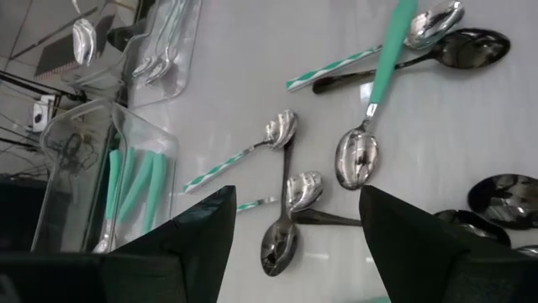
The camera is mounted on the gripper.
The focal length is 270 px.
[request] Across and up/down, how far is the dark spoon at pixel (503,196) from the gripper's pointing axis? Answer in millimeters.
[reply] In the end effector's frame, pointing the fingers straight at the dark spoon at pixel (503,196) calls for a shift of 150 millimeters to the right and 36 millimeters down.
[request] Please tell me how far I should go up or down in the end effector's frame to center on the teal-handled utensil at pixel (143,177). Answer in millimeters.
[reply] The up/down move of the end effector in its own frame that lines it up with the teal-handled utensil at pixel (143,177) is 110 millimeters down.
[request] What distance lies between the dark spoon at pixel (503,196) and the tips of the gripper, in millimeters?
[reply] Around 169 millimeters to the dark spoon at pixel (503,196).
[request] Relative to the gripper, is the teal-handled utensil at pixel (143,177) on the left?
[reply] Yes.
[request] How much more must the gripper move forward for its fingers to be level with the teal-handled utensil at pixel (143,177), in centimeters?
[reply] 25.8 centimeters or so.
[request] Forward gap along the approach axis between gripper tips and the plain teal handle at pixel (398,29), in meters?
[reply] The plain teal handle at pixel (398,29) is 0.188 meters ahead.
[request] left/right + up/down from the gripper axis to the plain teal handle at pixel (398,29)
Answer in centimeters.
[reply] The in-plane displacement from the gripper axis to the plain teal handle at pixel (398,29) amounts to 11.2 centimeters to the right and 7.9 centimeters up.
